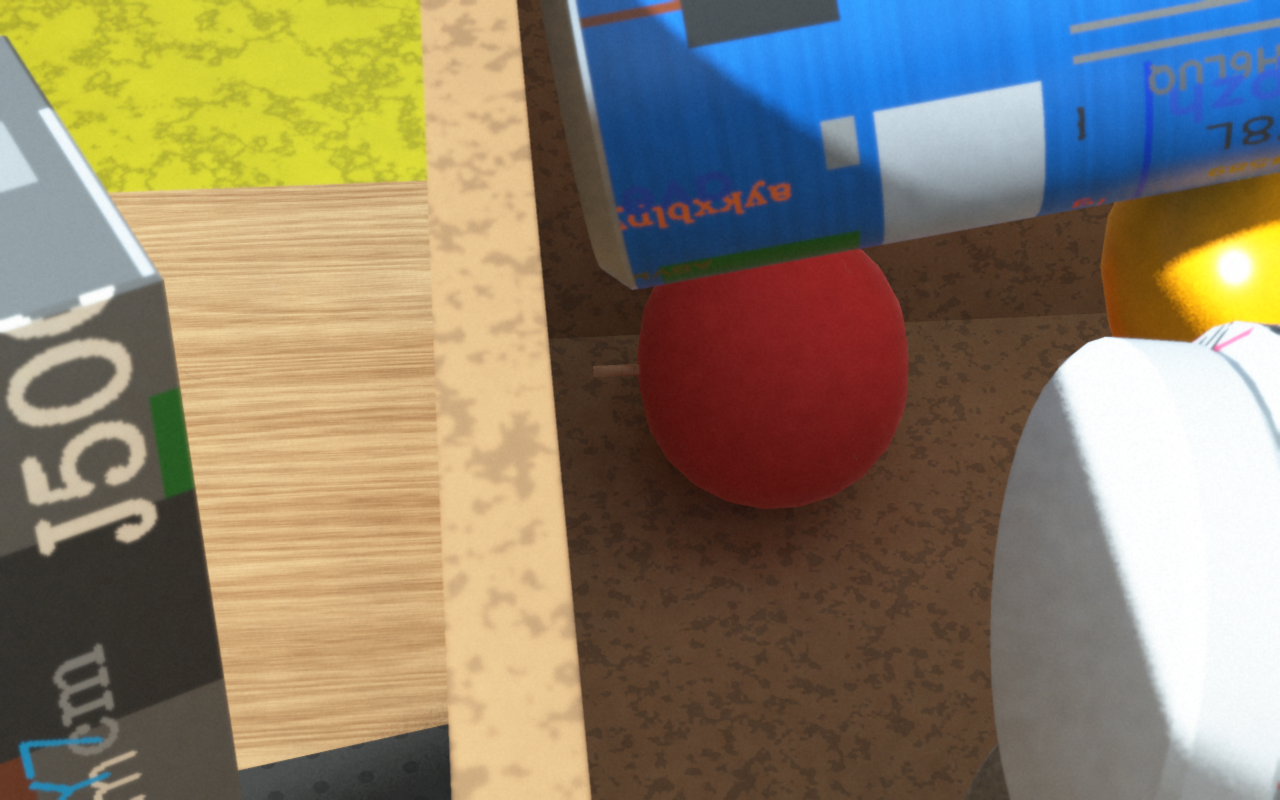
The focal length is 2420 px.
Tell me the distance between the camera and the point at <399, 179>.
around 210.6 centimetres
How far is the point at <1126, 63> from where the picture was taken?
around 33.0 centimetres
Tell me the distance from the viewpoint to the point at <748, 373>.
around 50.2 centimetres
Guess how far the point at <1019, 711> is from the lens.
around 33.9 centimetres
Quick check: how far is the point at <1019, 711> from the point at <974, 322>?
around 26.4 centimetres
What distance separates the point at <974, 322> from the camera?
around 59.4 centimetres
